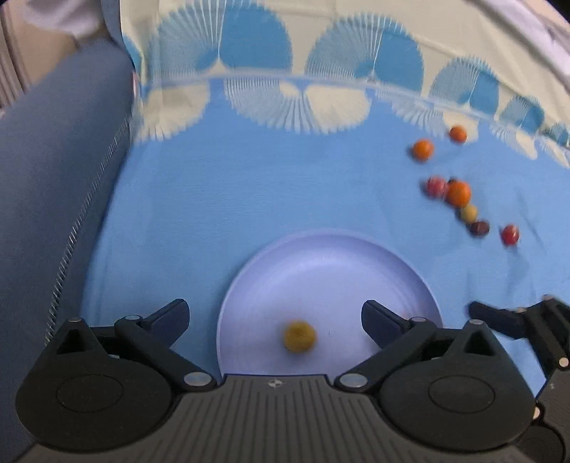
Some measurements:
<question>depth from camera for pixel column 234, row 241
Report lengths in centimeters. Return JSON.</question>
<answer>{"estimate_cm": 26.8}</answer>
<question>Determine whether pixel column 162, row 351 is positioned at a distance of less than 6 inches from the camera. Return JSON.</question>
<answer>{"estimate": true}</answer>
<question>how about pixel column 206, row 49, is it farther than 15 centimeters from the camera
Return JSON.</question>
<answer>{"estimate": true}</answer>
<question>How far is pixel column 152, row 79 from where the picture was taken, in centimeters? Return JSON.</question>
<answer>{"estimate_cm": 37.0}</answer>
